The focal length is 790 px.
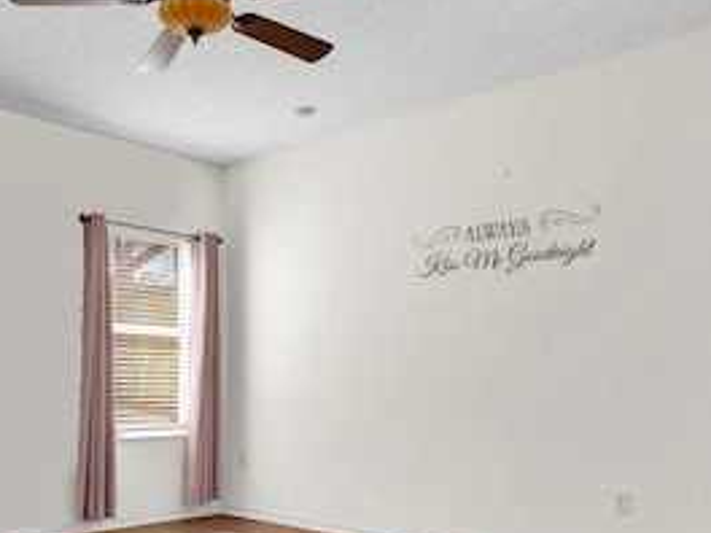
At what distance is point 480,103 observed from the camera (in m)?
5.42

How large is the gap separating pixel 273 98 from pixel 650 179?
2.30 metres

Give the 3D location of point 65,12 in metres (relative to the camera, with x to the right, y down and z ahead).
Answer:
(-1.46, -1.26, 3.94)

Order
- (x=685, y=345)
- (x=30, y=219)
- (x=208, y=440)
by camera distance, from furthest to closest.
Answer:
(x=208, y=440)
(x=30, y=219)
(x=685, y=345)

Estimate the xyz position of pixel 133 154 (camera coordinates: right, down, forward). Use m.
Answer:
(-1.76, -0.86, 6.11)

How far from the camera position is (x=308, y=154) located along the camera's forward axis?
6.33m

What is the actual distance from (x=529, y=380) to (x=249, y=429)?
97.0 inches

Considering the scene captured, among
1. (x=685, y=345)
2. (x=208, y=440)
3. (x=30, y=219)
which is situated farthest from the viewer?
(x=208, y=440)

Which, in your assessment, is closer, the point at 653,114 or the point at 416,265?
the point at 653,114

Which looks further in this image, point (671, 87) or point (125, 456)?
point (125, 456)

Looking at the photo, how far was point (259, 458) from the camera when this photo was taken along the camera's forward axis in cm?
627

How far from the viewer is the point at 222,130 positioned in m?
5.90

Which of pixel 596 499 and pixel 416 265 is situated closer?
pixel 596 499

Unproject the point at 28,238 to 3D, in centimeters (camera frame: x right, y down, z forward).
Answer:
(-231, -20, 530)

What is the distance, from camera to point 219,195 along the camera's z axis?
6.86 metres

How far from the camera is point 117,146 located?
236 inches

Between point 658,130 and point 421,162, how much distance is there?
1.52m

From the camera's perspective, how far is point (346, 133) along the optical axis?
6.10 metres

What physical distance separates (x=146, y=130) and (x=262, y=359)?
2.02 metres

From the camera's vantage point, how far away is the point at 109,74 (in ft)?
15.5

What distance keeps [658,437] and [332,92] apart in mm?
2814

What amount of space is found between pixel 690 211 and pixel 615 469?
1450 mm

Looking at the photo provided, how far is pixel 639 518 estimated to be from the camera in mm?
4446
